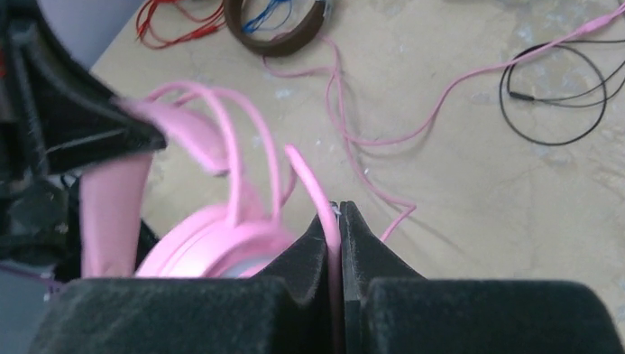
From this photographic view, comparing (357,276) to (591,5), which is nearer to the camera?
(357,276)

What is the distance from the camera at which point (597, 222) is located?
0.352 meters

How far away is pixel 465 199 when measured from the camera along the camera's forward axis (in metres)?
0.402

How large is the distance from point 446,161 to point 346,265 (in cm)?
36.2

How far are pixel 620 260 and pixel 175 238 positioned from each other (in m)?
0.381

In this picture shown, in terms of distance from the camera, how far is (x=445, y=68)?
44.0 cm

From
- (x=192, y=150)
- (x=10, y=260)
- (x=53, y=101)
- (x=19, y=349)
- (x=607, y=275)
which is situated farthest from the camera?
(x=19, y=349)

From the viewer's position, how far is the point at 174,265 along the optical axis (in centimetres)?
19.0

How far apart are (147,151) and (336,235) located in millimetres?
241

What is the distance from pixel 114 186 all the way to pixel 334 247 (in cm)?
25.6

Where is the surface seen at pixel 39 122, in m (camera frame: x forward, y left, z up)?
(0.242, 0.161, 0.032)

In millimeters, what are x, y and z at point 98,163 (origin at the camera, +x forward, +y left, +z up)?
(285, 149, 10)

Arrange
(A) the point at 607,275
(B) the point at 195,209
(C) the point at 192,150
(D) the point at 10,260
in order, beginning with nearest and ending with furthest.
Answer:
1. (C) the point at 192,150
2. (A) the point at 607,275
3. (D) the point at 10,260
4. (B) the point at 195,209

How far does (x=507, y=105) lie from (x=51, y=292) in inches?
25.01

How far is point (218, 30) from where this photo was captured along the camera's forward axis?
57.7cm

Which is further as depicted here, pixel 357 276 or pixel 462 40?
pixel 462 40

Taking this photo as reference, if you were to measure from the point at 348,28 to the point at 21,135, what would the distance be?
37.6 centimetres

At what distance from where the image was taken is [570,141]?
37.4cm

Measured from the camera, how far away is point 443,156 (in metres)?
0.420

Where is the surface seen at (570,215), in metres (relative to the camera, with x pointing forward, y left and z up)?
(0.362, -0.252, -0.038)

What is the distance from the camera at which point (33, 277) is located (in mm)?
587

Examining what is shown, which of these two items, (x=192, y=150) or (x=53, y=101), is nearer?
(x=192, y=150)

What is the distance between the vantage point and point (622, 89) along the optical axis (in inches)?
14.45
